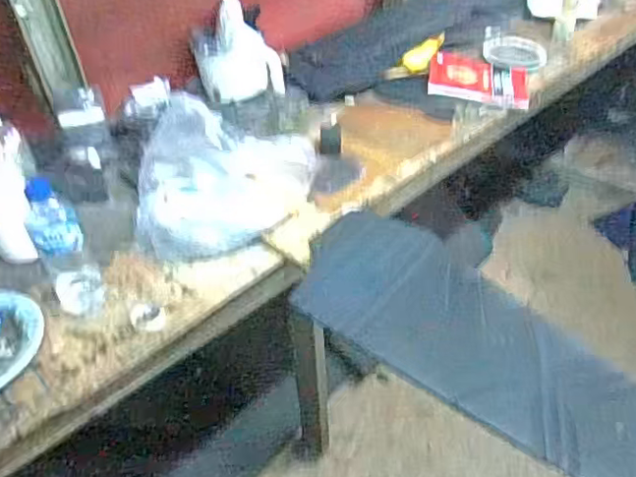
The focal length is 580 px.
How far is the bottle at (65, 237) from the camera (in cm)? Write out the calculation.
Endpoints: (32, 175), (91, 315)
Actual size ≈ 21.8 cm
Size in pixels = √((91 − 32)² + (315 − 175)²) = 152 px
Depth = focal length × actual size / size in pixels = 580 × 21.8 / 152 = 83.2 cm
